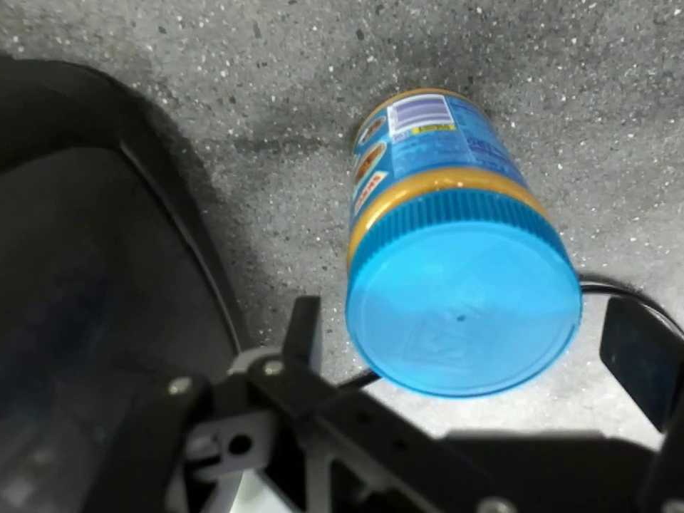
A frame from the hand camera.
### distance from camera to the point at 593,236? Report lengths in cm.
Its depth is about 29.4 centimetres.

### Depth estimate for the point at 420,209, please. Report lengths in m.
0.153 metres or so.

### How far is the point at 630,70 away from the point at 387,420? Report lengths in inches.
That's roughly 9.1 inches.

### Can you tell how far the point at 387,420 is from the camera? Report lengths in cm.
It's about 9.0 centimetres away.

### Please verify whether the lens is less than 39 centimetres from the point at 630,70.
yes

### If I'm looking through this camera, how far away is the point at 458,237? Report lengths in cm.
The camera is 14.6 centimetres from the point at 458,237.

